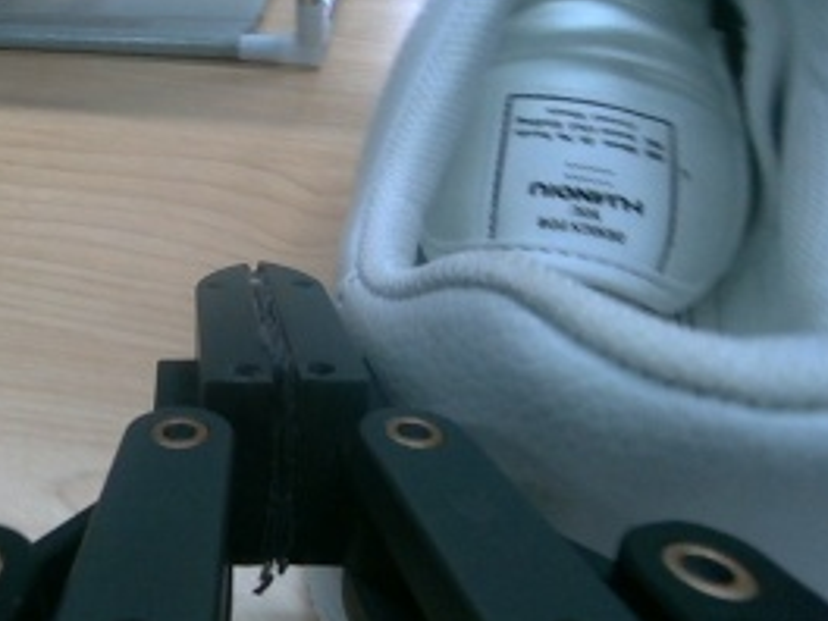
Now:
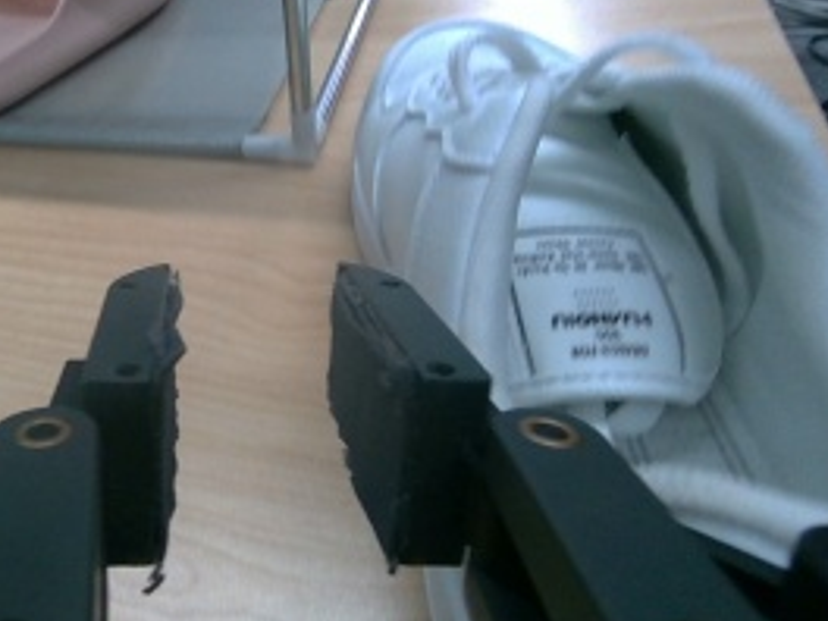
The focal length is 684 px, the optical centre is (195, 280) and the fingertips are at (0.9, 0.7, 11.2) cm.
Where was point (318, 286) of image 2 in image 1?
[336, 199]
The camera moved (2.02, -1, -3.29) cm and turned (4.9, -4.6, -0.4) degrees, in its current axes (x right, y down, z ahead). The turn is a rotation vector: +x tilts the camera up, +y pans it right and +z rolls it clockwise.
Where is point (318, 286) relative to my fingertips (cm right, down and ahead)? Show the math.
Same point in image 1: (336, 199)
Lens distortion: small
With the camera's turn undone = (336, 199) rotated by (-4.9, 4.6, 0.4) degrees = (394, 258)
Disparity in x = 394 - 318 = 76 px
Pixels from centre = 394 - 195 = 199 px
Depth = (focal length · move right - pixels from centre · move ahead) / disparity = (684 · 2.02 - 199 · (-3.29)) / 76 = (1381.68 - (-654.71)) / 76 = 2036.39 / 76 = 26.8 cm
Right of the camera = (x - centre x) · depth / focal length = (318 - 195) · 26.8 / 684 = 4.8 cm
Down from the camera = (y - centre y) · depth / focal length = (286 - 280) · 26.8 / 684 = 0.2 cm
From the fingertips = (right, down, depth) - fingertips = (4.8, 0.2, 26.8) - (0.9, 0.7, 11.2) = (3.9, -0.5, 15.6) cm
Between the fingers? no
